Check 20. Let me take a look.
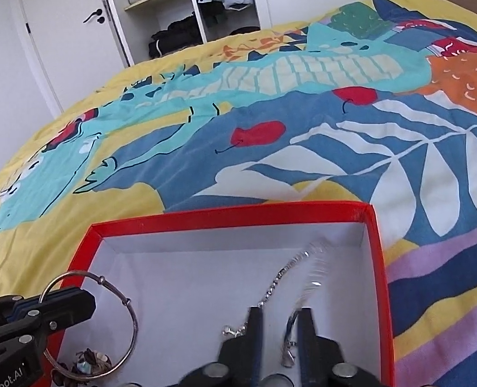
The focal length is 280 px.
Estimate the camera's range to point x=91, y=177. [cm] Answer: 36.0 cm
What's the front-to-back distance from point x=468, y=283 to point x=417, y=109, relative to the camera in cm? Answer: 15.9 cm
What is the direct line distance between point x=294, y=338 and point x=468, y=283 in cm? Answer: 10.6 cm
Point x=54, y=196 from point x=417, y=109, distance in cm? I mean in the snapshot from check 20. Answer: 50.6 cm
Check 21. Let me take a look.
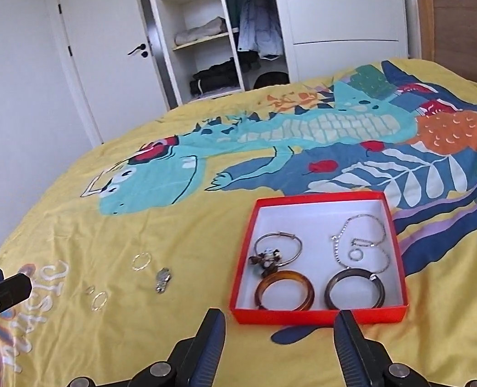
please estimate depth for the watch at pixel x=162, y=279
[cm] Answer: 42.4 cm
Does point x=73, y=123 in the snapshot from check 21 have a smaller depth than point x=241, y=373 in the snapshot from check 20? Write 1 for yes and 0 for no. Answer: 0
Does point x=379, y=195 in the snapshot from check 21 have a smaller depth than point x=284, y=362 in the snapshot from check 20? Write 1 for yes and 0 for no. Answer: 0
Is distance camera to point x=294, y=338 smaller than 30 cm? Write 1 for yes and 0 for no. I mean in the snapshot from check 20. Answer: 1
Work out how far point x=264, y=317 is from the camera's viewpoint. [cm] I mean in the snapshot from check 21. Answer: 29.6 cm
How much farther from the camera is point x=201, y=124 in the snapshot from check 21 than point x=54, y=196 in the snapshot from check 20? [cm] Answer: 63.7 cm
